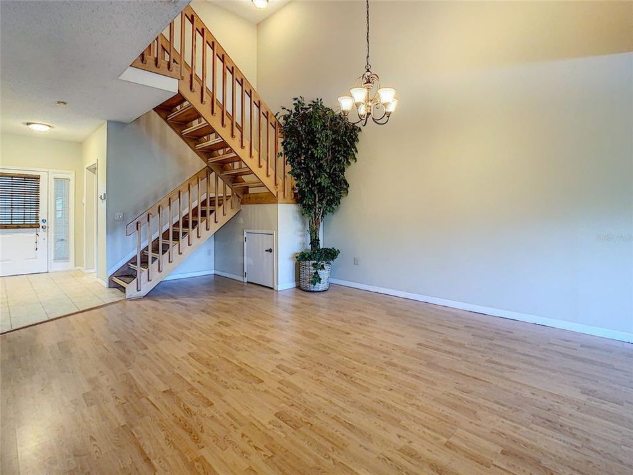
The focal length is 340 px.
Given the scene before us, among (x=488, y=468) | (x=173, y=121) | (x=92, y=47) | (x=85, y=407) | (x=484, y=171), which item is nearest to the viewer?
(x=488, y=468)

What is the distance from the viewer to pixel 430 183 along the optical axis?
469cm

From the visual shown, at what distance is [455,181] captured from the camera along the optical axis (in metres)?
4.44

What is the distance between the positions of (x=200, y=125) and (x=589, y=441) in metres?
4.93

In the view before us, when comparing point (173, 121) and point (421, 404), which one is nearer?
point (421, 404)

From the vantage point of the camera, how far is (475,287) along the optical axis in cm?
435

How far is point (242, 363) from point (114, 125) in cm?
471

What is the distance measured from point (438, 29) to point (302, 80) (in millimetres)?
2621

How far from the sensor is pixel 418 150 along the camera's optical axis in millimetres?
4784

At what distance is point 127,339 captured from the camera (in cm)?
335

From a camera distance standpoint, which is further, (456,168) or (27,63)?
(456,168)

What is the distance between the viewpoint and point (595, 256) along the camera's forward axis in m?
3.49

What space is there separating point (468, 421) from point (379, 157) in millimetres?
3971

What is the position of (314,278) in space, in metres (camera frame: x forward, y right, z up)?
(5.26, -0.04, -0.63)

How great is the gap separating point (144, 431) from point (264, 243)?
3.84 meters

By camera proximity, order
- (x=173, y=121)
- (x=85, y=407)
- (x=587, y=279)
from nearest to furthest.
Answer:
(x=85, y=407) < (x=587, y=279) < (x=173, y=121)

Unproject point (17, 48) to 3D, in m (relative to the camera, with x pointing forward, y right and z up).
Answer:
(2.95, -2.61, 1.65)

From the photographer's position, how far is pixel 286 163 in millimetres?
5344

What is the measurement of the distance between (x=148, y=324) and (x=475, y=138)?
449 cm

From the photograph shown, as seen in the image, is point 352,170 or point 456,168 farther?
point 352,170

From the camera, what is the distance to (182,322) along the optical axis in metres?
3.87

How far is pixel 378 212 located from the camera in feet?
17.4

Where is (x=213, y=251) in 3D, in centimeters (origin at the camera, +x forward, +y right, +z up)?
(697, -213, -28)
